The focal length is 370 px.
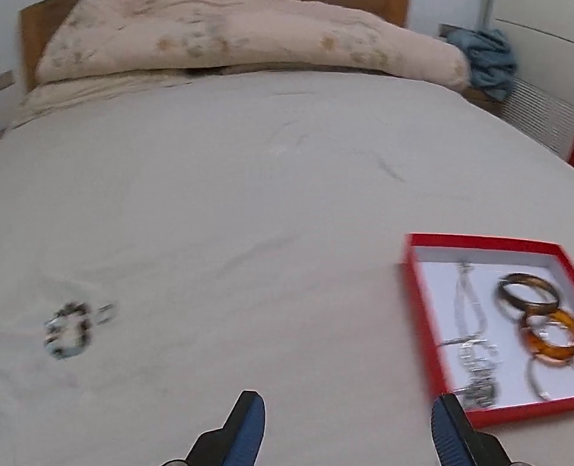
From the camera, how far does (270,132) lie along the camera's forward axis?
2.353 feet

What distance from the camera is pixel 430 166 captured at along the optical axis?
602 mm

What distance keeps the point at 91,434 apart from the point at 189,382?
98 millimetres

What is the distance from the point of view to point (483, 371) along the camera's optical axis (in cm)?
26.7

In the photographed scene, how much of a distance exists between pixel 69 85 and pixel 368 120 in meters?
1.089

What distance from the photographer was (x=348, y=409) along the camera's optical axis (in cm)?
24.9

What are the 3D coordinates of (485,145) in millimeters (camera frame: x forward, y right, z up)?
(731, 437, 219)

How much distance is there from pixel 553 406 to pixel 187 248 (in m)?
0.401

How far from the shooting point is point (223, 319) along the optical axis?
327 mm

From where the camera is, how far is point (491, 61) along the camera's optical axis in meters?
1.398

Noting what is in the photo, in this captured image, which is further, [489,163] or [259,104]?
[259,104]

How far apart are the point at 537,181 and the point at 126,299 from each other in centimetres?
72.9

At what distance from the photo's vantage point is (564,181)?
2.076ft

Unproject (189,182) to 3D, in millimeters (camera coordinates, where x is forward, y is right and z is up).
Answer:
(550, -151, 82)

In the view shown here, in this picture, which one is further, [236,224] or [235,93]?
[235,93]

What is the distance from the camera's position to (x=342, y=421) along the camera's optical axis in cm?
24.1

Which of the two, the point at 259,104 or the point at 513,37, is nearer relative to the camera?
the point at 259,104

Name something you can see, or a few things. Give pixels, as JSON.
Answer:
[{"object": "small ring", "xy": [106, 310]}]
